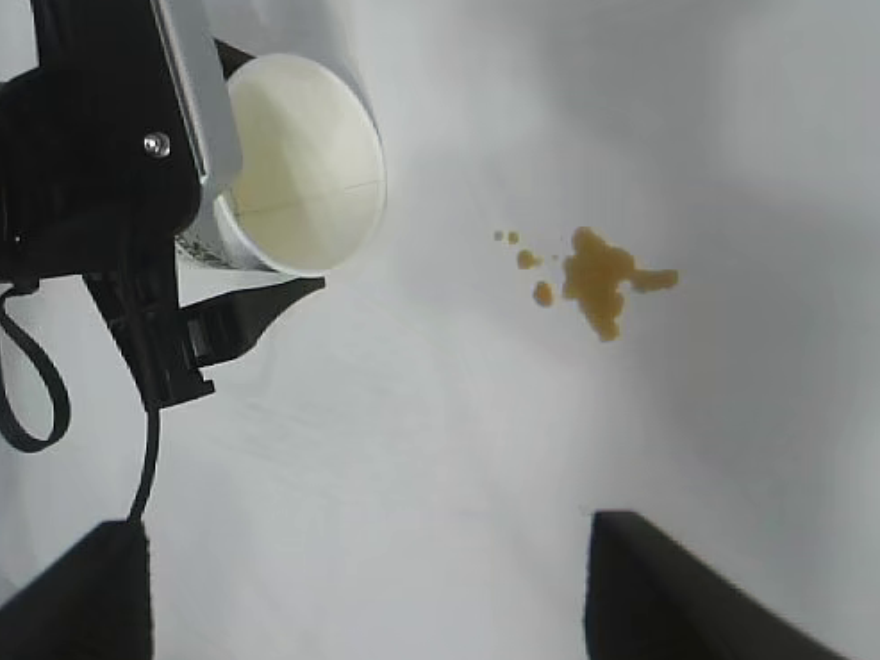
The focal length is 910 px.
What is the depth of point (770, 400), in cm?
27.4
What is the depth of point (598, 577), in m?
0.116
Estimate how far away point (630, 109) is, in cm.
29.7
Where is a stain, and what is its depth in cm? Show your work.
Position in the image: (600, 266)
Edge pixels: (592, 327), (629, 253)
Size in pixels = √((629 - 592)² + (327 - 253)²) = 83 px
Physical size ≈ 2.8 cm
Depth = focal length × physical size / size in pixels = 910 × 2.8 / 83 = 30.7 cm
